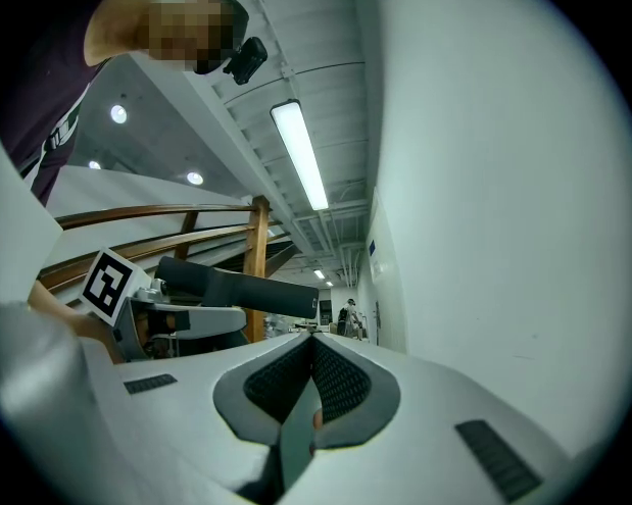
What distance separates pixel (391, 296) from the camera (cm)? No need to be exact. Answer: 130 centimetres
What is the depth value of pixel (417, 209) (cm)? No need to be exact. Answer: 70 centimetres
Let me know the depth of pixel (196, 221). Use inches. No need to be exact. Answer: 85 inches
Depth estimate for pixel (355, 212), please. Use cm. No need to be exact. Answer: 211 centimetres
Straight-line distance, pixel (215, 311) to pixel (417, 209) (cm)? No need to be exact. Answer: 89 centimetres
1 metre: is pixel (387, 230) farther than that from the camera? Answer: yes
